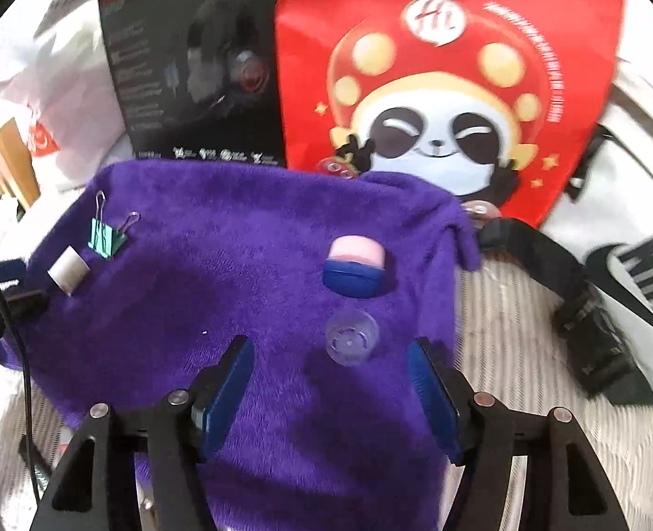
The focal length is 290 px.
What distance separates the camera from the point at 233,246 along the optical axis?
0.654ft

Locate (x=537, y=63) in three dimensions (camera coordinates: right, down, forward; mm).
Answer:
(127, -123, 105)

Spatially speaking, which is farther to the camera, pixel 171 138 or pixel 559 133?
pixel 171 138

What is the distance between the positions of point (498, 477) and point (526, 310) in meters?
0.17

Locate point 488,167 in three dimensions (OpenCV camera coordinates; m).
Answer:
(0.115, -0.070, 0.173)

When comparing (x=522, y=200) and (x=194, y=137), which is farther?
(x=194, y=137)

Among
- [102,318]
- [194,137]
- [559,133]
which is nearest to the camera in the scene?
[559,133]

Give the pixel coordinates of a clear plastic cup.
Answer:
[352, 336]

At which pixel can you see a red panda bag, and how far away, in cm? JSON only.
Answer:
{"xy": [448, 79], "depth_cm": 13.8}

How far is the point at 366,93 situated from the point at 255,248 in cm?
13.0

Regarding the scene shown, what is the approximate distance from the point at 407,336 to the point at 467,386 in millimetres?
81

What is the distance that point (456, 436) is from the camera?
6.2 cm

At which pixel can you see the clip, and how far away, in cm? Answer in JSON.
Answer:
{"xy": [106, 234], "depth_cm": 18.9}

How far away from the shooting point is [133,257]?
19.4 cm

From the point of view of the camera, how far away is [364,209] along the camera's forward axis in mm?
194

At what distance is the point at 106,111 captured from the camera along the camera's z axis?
0.22 m

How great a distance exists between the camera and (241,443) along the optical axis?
121 mm

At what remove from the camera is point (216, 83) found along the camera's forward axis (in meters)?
0.20

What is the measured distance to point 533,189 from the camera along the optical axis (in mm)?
173

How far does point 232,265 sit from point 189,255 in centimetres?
3.7

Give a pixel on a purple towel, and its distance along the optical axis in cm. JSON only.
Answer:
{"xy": [241, 295], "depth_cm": 17.5}
